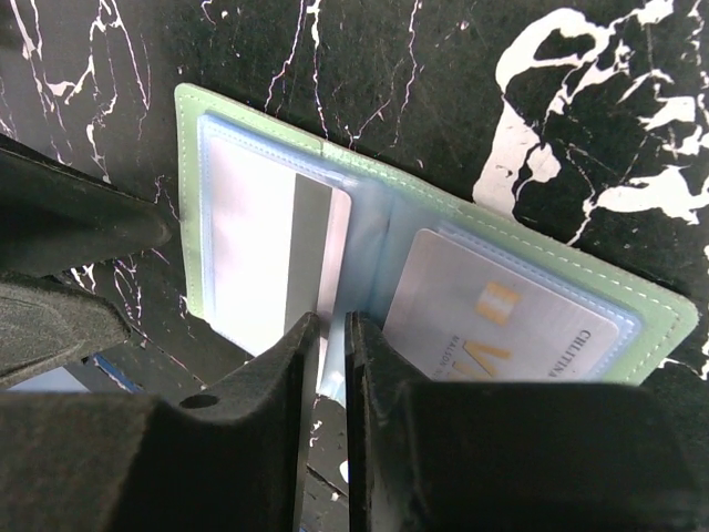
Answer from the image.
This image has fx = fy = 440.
For pixel (213, 99) and pixel (651, 180), whose distance to the camera is larger? Answer in JSON.
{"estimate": "pixel (213, 99)"}

In this picture, how far from the camera is pixel (284, 31) in centimetres? Answer in JSON.
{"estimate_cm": 12.0}

How far is pixel (170, 152) from where the picture was taken in centimetres? Answer in JSON.
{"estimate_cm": 16.8}

